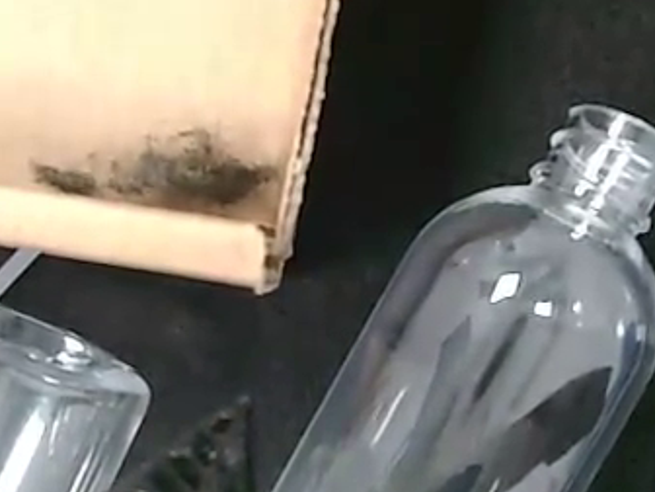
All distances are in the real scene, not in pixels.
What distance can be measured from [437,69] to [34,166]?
72mm

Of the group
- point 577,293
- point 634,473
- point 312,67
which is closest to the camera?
point 312,67

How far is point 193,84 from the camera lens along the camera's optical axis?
0.15 metres

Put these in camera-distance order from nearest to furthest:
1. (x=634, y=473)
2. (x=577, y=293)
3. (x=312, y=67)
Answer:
(x=312, y=67) → (x=577, y=293) → (x=634, y=473)

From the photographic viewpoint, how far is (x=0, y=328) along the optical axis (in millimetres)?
140

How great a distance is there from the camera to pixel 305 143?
0.11 metres

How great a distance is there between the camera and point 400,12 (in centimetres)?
15.8

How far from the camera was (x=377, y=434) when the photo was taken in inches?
5.41

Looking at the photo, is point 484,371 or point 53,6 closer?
point 484,371

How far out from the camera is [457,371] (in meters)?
0.13

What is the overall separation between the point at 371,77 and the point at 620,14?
4.5 cm

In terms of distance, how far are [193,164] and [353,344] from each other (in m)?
0.04

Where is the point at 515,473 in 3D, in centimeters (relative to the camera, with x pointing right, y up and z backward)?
(2.9, -3.5, -13.3)

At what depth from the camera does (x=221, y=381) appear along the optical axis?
0.511 ft

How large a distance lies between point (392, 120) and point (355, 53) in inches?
0.52

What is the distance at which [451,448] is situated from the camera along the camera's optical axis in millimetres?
133

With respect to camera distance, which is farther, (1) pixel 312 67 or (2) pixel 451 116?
(2) pixel 451 116

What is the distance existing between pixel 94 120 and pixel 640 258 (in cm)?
9.3

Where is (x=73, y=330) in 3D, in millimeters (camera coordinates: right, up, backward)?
(-45, -15, -156)

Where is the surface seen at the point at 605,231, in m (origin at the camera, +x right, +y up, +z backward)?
(0.041, 0.002, -0.131)

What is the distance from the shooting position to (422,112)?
157 millimetres

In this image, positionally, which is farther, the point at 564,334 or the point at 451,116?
the point at 451,116

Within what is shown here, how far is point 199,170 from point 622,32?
7.7 cm
